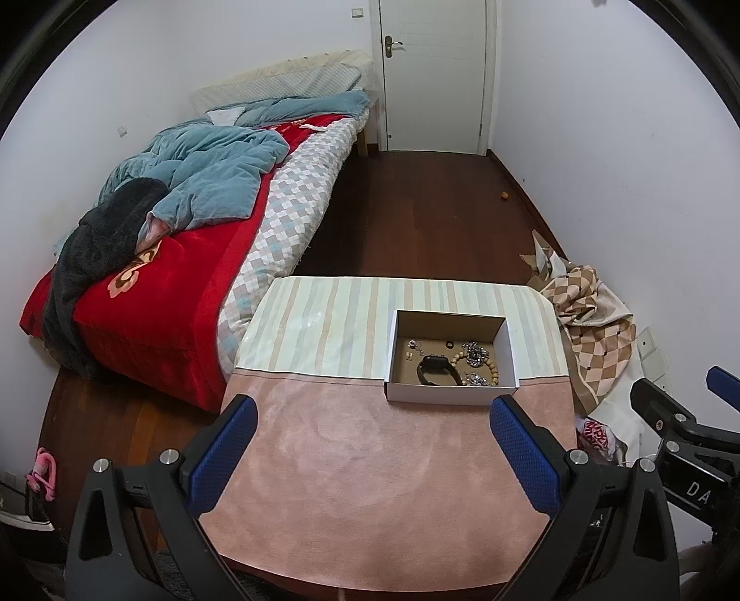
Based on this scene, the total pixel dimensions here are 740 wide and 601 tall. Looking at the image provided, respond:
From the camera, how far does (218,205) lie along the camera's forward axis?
25.21 inches

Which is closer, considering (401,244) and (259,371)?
(259,371)

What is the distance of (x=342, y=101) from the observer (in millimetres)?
1409

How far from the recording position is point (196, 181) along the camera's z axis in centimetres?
67.0

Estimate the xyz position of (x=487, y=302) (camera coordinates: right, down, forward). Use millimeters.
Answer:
(220, -22, 509)

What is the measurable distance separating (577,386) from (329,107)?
1854 millimetres

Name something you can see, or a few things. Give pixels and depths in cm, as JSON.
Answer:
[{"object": "table", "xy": [370, 463], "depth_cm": 35.2}, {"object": "box", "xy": [451, 393], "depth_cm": 35.8}]

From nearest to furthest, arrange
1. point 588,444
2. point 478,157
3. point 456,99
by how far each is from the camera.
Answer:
point 588,444
point 456,99
point 478,157

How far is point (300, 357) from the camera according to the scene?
18.13 inches

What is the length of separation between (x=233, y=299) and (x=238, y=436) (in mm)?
480

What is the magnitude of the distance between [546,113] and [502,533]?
171.5cm

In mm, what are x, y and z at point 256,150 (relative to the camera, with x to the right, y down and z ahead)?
(-388, -550, 781)

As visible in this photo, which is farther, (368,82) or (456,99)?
(456,99)

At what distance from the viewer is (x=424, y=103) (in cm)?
175.7

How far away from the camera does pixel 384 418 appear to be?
1.286 feet

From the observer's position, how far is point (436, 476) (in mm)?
333

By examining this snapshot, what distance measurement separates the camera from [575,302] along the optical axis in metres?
0.714

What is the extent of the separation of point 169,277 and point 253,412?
1.987 feet
